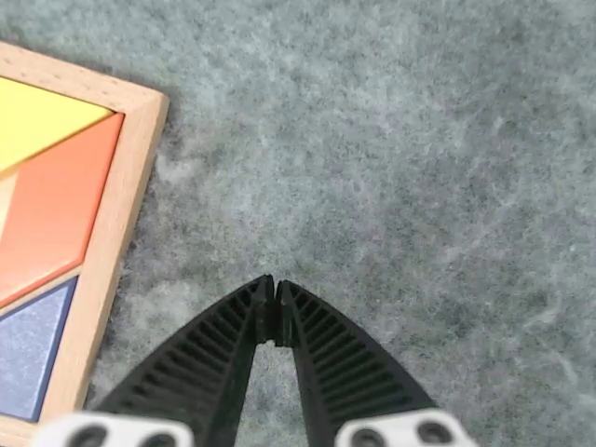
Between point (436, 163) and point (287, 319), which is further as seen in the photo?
point (436, 163)

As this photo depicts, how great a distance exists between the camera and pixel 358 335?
0.101 meters

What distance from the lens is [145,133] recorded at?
0.134 metres

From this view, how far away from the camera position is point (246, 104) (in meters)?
0.144

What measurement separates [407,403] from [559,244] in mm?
107

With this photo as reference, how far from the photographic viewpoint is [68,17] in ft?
0.454

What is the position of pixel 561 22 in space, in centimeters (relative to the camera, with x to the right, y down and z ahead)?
(9.3, -7.4, 15.4)

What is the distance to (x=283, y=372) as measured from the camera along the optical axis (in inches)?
5.87

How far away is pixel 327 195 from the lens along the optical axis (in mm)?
148

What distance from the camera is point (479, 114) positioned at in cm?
15.2

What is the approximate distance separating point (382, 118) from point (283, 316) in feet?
0.256

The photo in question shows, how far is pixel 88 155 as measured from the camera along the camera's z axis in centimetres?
13.3

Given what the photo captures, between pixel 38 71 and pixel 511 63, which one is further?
pixel 511 63

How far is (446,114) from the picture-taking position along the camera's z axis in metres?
0.151

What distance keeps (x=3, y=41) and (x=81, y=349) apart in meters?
0.104

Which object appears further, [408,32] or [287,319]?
[408,32]

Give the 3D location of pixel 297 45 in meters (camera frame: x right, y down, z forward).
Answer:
(-0.003, -0.062, 0.145)

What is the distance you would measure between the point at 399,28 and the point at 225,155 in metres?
0.076

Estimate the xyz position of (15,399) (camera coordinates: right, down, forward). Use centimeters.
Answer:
(-9.3, 5.6, 13.3)

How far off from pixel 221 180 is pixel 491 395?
0.126 meters

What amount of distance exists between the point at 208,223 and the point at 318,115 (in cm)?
5.4
